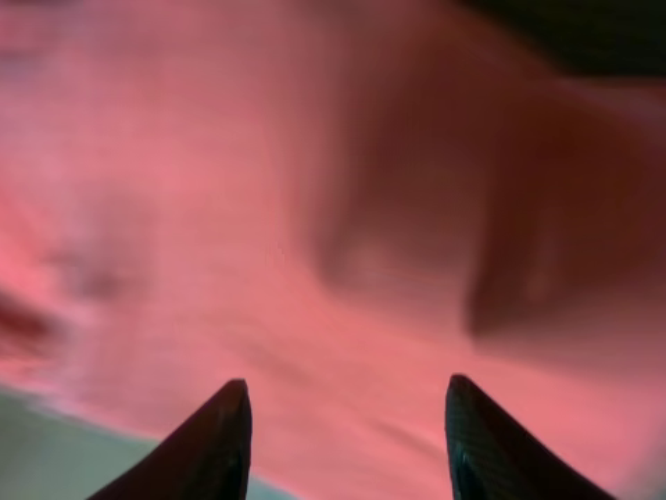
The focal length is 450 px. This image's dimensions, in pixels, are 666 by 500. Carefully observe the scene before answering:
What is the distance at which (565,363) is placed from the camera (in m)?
0.146

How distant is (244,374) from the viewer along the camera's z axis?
0.183 meters

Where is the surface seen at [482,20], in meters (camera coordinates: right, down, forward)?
(0.038, -0.058, 0.111)

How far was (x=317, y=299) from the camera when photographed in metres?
0.159

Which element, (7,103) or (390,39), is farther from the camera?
(7,103)

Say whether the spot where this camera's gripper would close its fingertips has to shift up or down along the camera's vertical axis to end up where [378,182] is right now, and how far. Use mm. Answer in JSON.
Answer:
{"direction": "up", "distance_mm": 55}

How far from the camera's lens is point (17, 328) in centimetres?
20.6

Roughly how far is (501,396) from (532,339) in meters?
0.026

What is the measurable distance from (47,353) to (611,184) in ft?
0.769

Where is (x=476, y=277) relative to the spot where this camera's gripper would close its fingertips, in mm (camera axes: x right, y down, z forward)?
(43, -26, 46)

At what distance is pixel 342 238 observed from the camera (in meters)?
0.146

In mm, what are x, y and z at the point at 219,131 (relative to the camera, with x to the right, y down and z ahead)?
(-35, -37, 141)

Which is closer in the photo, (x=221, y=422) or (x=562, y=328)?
(x=221, y=422)

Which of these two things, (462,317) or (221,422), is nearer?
(221,422)

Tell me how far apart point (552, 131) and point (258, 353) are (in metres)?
0.127

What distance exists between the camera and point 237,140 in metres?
0.141

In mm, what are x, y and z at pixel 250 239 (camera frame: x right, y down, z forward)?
(-28, -4, 155)

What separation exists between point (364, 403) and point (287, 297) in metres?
0.052

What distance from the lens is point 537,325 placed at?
0.143 metres

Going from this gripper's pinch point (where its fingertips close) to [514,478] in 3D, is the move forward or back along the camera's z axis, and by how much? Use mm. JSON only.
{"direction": "back", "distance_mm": 37}

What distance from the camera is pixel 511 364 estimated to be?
151 mm

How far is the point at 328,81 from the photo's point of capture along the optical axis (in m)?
0.126

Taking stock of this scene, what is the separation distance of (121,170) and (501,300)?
13.4 cm

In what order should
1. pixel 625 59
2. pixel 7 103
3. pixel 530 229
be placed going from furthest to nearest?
pixel 7 103
pixel 530 229
pixel 625 59

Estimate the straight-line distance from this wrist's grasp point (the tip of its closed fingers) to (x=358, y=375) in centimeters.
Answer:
7.5

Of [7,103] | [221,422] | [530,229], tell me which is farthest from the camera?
[7,103]

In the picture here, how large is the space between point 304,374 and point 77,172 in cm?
11.1
